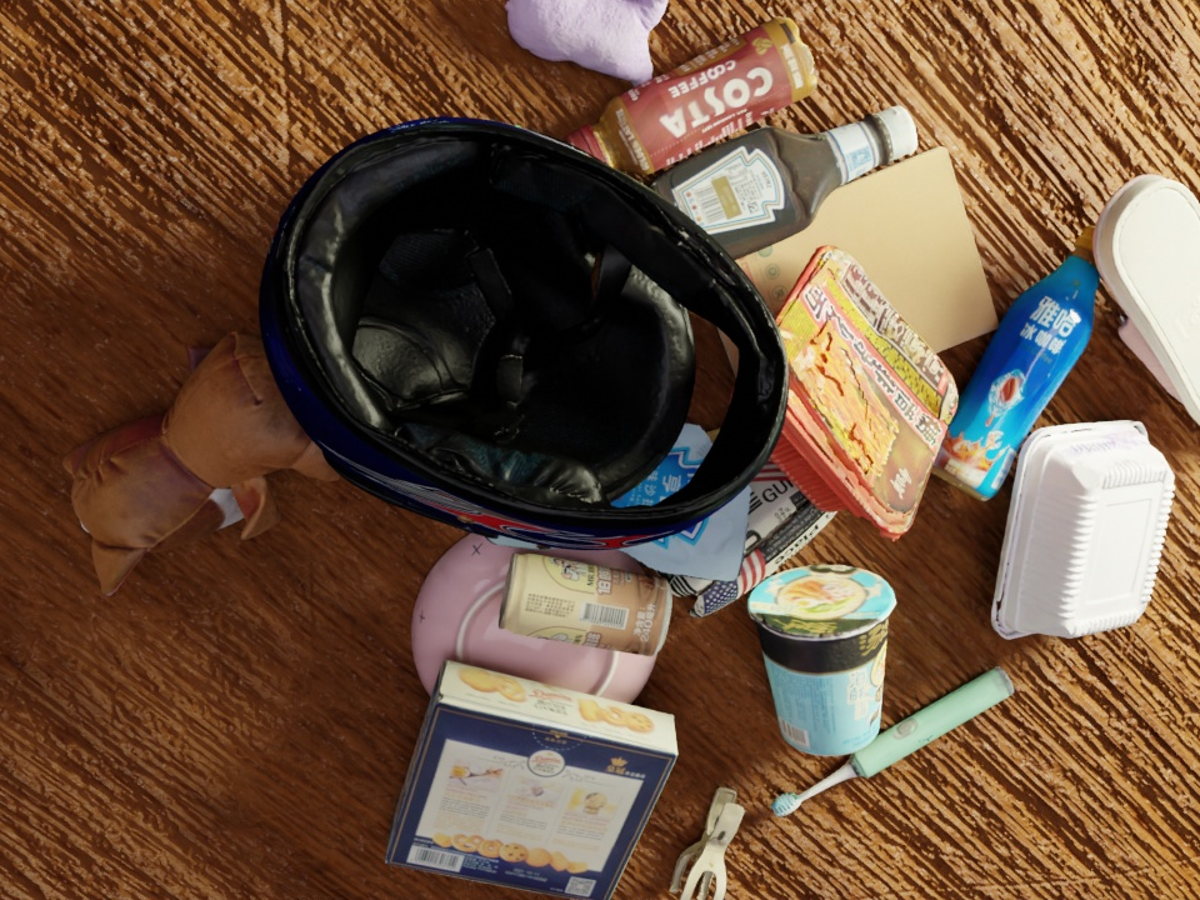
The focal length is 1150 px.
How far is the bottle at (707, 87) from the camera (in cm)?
79.4
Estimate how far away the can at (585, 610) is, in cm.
82.2
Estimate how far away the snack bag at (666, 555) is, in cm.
83.5
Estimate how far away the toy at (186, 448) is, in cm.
77.9
